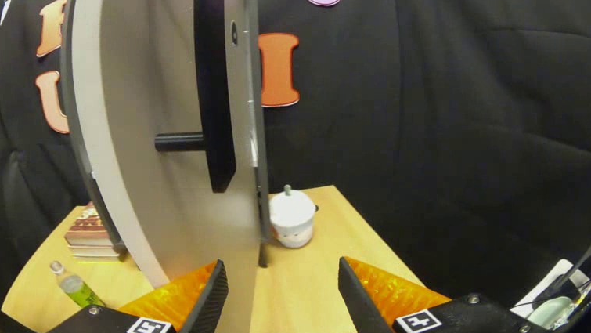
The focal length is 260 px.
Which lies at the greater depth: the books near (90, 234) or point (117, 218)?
That's the books near (90, 234).
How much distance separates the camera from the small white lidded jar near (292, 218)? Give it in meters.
Roughly 0.676 m.
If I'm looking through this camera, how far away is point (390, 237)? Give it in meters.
1.236 m from the camera.
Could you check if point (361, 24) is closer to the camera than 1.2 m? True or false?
True
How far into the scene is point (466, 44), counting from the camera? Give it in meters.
Roughly 0.650 m from the viewpoint.
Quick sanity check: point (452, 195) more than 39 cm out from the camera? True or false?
True
